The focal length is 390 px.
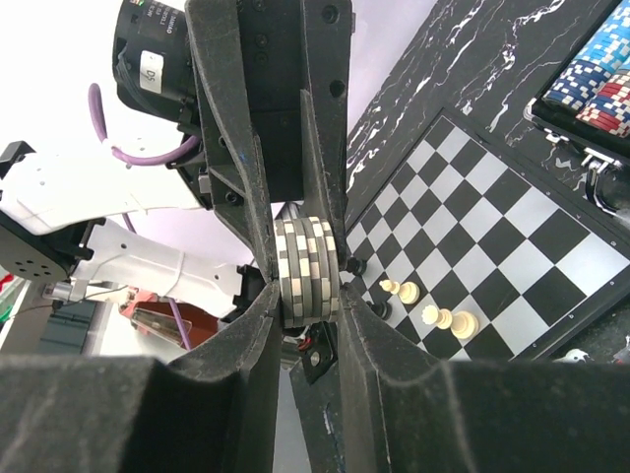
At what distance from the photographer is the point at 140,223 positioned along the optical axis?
79.3 cm

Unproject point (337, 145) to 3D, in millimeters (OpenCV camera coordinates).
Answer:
(9, -41, 166)

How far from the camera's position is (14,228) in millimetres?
357

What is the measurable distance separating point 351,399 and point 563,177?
34.4cm

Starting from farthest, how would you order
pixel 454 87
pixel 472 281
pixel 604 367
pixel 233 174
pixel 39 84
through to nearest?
pixel 39 84
pixel 454 87
pixel 472 281
pixel 233 174
pixel 604 367

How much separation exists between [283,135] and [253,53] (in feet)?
0.13

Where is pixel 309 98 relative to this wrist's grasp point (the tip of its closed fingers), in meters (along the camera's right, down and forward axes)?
(-0.001, -0.083, 0.021)

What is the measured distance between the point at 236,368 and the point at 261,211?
8.8 cm

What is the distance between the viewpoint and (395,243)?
0.48 m

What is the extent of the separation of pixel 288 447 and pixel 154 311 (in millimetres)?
547

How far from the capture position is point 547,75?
1.295ft

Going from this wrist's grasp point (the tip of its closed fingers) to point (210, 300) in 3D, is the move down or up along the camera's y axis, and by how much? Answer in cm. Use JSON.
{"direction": "down", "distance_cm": 5.9}

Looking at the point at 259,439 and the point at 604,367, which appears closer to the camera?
the point at 604,367

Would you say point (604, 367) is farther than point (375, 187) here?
No

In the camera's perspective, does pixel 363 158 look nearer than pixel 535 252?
No

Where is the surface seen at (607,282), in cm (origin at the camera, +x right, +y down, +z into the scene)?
(20.8, 3.0, 27.1)

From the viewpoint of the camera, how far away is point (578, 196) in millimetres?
308

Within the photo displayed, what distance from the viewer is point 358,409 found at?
0.08m

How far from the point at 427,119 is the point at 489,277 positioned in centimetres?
27.6

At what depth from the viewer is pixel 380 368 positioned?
69 millimetres

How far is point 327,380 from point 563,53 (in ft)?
1.55

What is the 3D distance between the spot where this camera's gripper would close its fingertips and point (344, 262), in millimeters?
17

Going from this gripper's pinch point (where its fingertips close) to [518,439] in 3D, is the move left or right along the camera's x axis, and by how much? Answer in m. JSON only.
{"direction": "right", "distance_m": 0.017}

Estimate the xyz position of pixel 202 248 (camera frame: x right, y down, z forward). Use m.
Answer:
(-0.255, 0.019, 0.870)

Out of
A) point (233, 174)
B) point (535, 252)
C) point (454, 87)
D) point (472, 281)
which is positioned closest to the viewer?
point (233, 174)

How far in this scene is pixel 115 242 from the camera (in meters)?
0.45

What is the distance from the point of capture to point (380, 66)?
693 millimetres
